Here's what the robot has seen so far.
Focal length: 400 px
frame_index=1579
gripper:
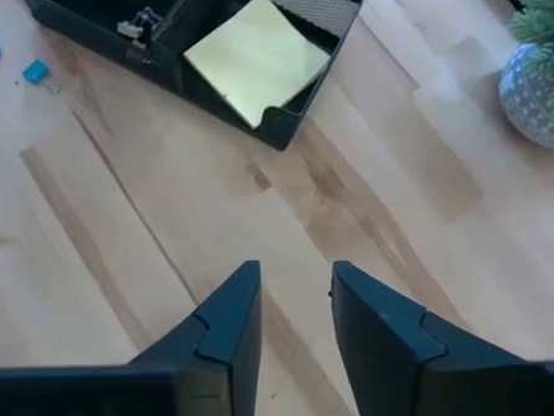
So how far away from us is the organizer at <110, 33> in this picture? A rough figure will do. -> 28 cm
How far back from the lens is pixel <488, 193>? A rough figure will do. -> 31 cm
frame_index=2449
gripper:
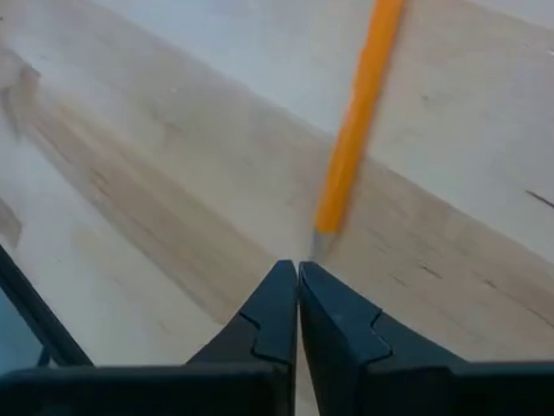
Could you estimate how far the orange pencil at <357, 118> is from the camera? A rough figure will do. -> 12 cm
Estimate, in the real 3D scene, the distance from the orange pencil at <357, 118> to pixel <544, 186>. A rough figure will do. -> 5 cm
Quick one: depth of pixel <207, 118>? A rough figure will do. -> 15 cm
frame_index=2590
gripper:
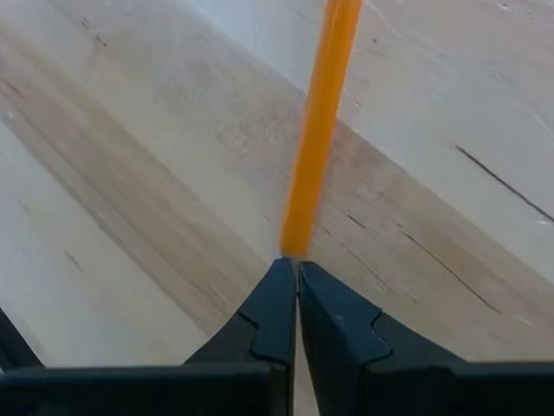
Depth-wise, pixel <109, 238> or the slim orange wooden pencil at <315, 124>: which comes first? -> The slim orange wooden pencil at <315, 124>
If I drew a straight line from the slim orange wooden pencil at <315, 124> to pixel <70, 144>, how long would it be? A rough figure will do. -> 9 cm
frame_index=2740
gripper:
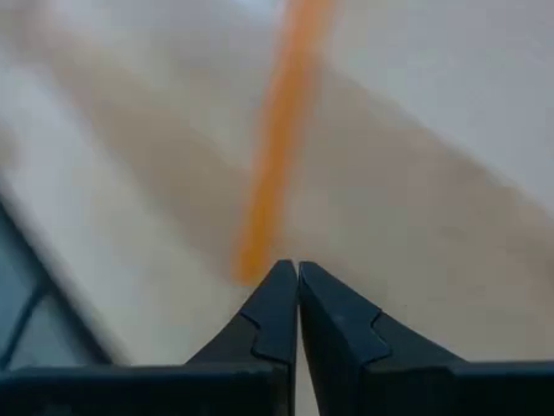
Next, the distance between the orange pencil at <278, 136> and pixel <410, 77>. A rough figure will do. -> 4 cm
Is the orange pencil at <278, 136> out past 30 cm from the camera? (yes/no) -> No
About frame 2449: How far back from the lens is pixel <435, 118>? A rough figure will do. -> 11 cm
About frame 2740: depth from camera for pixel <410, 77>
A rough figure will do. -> 11 cm
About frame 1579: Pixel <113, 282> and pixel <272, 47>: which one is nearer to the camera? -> Pixel <113, 282>
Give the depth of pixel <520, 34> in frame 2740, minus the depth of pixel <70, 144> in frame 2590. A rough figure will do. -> -5 cm
